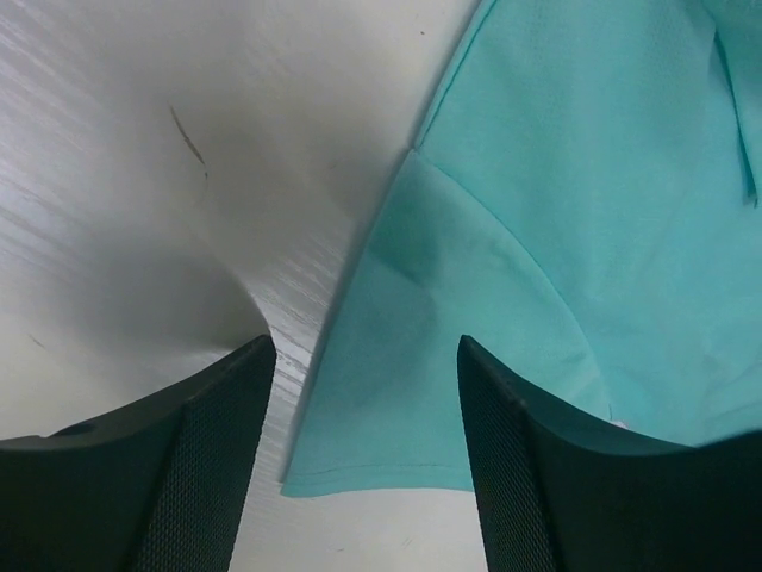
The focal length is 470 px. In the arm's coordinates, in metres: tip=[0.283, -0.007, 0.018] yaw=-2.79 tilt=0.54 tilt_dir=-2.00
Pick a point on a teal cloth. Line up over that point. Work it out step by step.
Teal cloth: pixel (569, 221)
Where the gripper would land: (350, 325)
Gap right in the image ≈ 0.085 m
Gap up in the image ≈ 0.028 m
Image right, in the arm's axes = (cos(yaw), sin(yaw)) = (cos(-2.79), sin(-2.79)) = (-0.939, -0.344)
Image up, in the arm's axes = (-sin(yaw), cos(yaw)) = (0.344, -0.939)
Move = gap right × image right + gap up × image up = 0.085 × (-0.939, -0.344) + 0.028 × (0.344, -0.939) = (-0.070, -0.056) m
Goal = tip + move = (0.283, -0.007) + (-0.070, -0.056) = (0.213, -0.063) m
Length of the move = √((-0.070)² + (-0.056)²) = 0.090 m
Lined up already (within 0.02 m)? 0.090 ≥ 0.02, so no
